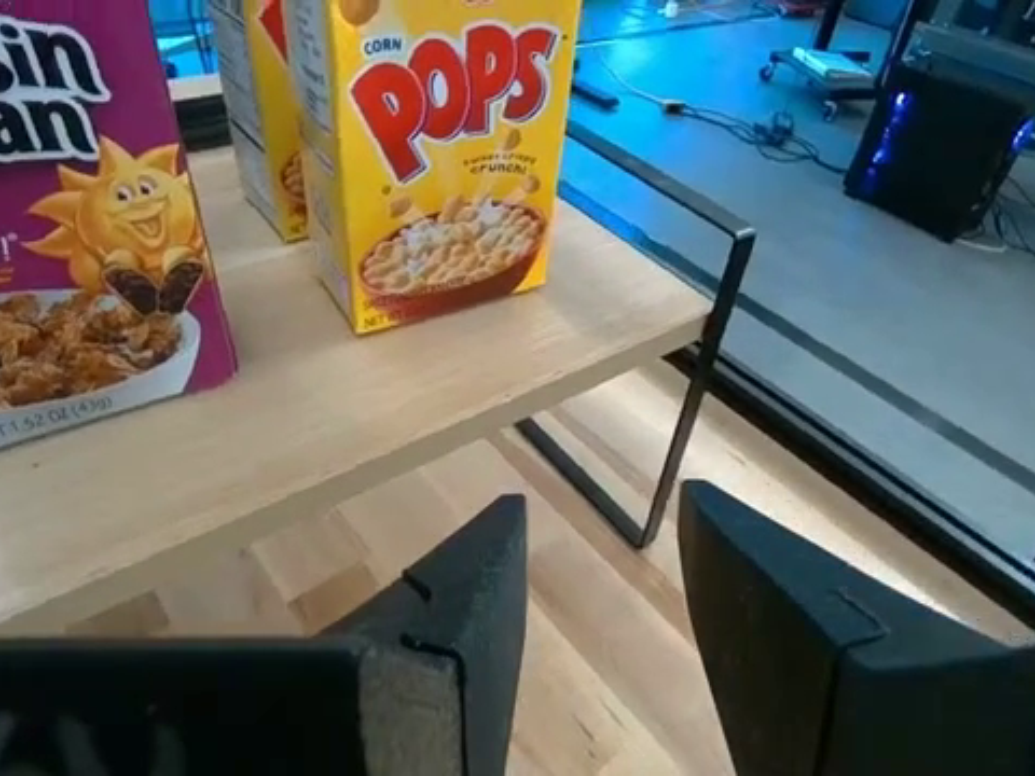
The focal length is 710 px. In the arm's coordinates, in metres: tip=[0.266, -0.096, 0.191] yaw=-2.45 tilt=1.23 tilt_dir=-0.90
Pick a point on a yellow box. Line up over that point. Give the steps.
Yellow box: pixel (253, 39)
Where the gripper would land: (569, 702)
Gap right in the picture ≈ -0.102 m
Gap up in the picture ≈ 0.164 m
Picture right, in the arm's axes = (cos(yaw), sin(yaw)) = (cos(-2.45), sin(-2.45)) = (-0.770, -0.638)
Picture up, in the arm's axes = (-sin(yaw), cos(yaw)) = (0.638, -0.770)
Move = gap right × picture right + gap up × picture up = -0.102 × (-0.770, -0.638) + 0.164 × (0.638, -0.770) = (0.183, -0.061) m
New position = tip + move = (0.266, -0.096) + (0.183, -0.061) = (0.449, -0.157) m
Length of the move = √(0.183² + (-0.061)²) = 0.193 m
Lined up already (within 0.02 m)? 0.193 ≥ 0.02, so no
